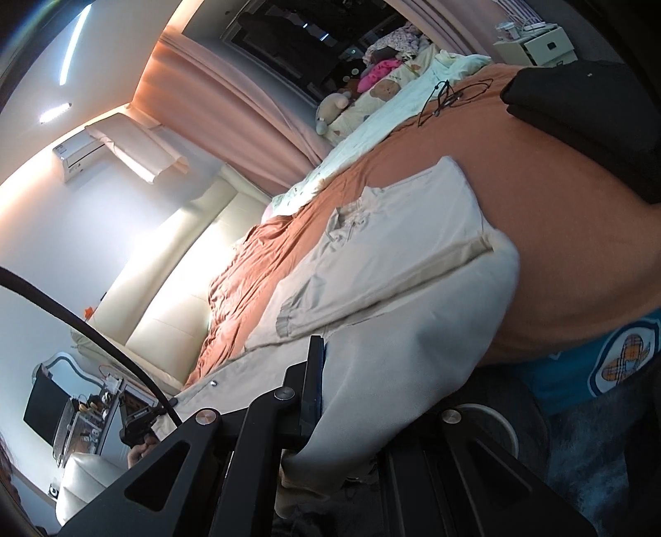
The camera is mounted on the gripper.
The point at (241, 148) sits 111.0 centimeters from the camera.
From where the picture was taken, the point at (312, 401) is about 8.2 centimeters away.
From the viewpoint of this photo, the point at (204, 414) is 7.1 centimeters away.
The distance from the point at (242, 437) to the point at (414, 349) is 5.9 centimeters.
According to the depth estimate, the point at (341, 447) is 6.4 centimeters from the camera.
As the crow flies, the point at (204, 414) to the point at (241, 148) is 132.0 centimeters.
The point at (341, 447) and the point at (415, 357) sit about 3.6 centimeters from each other.
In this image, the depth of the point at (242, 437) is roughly 6.1 centimeters.
